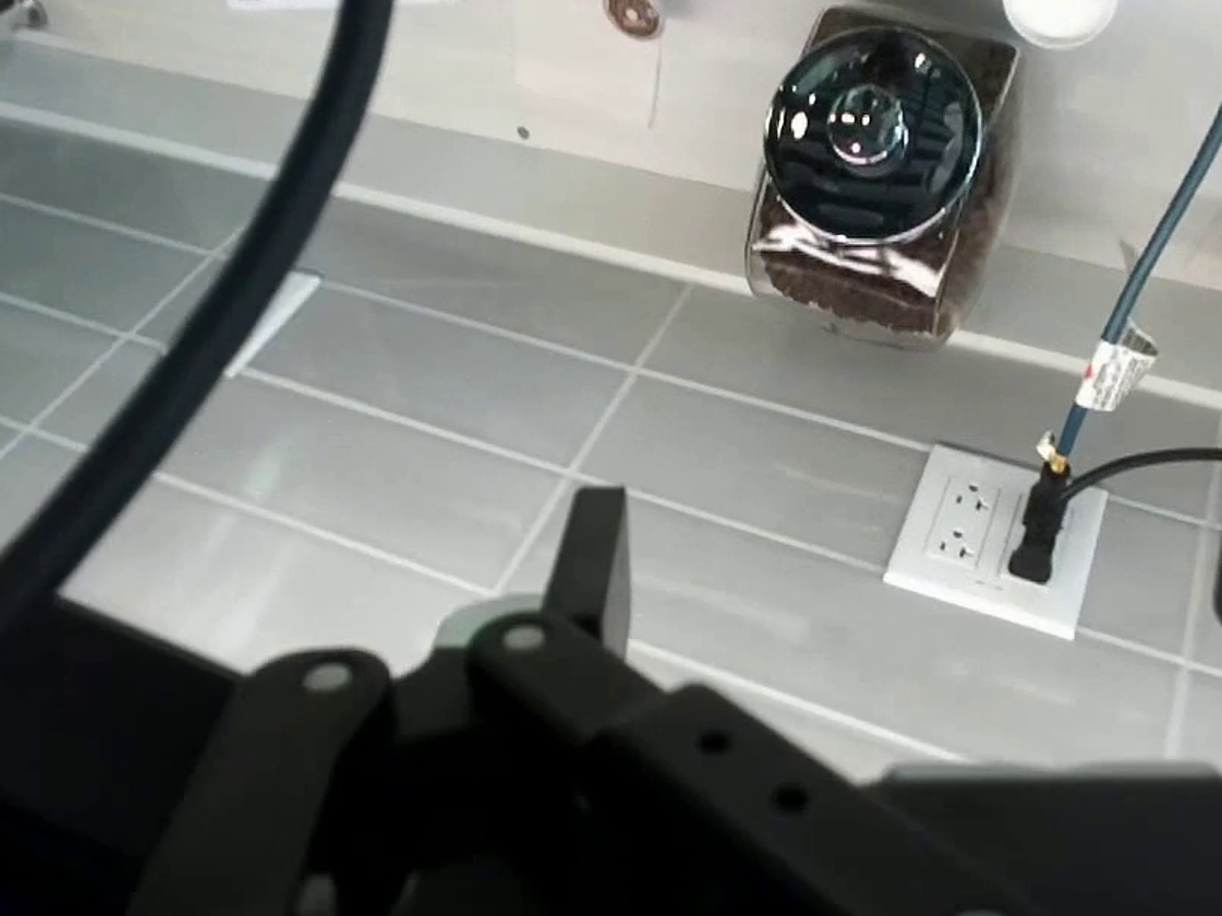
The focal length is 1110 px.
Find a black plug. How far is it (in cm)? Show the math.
Location: (1032, 564)
Edges: (1027, 580), (1052, 467)
Size in pixels = sqrt((1052 - 1027)^2 + (580 - 467)^2) = 116 px
Actual size ≈ 7.1 cm
Depth = focal length * actual size / size in pixels = 1110 * 7.1 / 116 = 67.9 cm
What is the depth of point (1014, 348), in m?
0.799
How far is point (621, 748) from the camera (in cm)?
9.1
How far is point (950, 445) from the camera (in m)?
0.750
